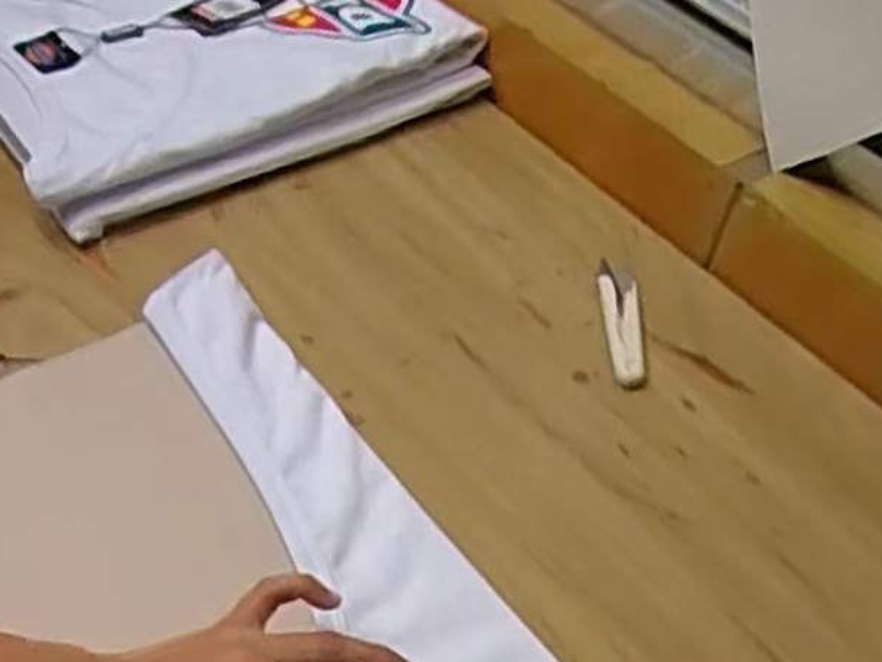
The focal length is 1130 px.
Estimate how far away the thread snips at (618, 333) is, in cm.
65.1
